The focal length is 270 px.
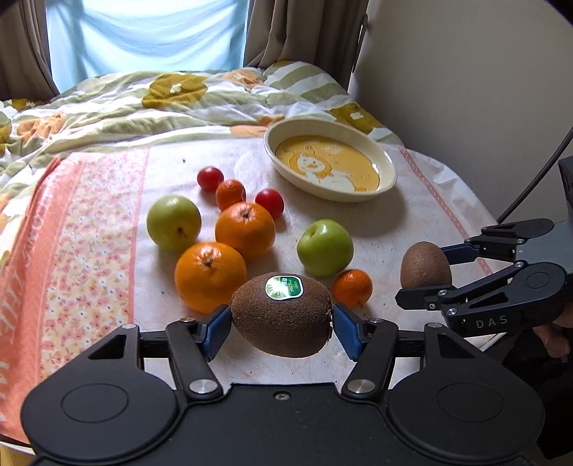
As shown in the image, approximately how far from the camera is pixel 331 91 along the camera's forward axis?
3.259 feet

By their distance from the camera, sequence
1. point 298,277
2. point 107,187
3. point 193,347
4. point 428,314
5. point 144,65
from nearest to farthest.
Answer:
point 193,347 < point 298,277 < point 428,314 < point 107,187 < point 144,65

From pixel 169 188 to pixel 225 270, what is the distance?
0.566ft

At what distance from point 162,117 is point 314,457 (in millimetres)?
910

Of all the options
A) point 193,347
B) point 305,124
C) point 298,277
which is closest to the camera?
point 193,347

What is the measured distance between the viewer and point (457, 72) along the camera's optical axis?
0.673 metres

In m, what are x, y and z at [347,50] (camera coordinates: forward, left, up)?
(1.148, -0.357, 1.094)

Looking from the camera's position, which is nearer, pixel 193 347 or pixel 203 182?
pixel 193 347

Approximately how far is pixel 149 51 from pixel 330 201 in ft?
4.790

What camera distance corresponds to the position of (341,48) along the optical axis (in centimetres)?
115.5

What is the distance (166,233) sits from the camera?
22.9cm

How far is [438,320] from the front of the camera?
0.840ft

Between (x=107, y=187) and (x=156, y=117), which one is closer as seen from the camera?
(x=107, y=187)

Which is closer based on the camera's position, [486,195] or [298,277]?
[298,277]

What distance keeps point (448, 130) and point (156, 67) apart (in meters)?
1.482

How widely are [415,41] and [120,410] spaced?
1.358 meters

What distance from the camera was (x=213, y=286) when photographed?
0.644 ft

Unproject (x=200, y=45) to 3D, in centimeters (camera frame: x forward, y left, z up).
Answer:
(111.2, 45.5, 112.4)

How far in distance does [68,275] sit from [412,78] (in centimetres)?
130.4

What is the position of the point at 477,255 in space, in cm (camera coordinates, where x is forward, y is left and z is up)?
(19.8, -17.8, -0.6)

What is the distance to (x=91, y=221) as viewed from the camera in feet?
0.853

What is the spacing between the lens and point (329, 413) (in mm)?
53

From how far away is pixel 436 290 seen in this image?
0.562 feet
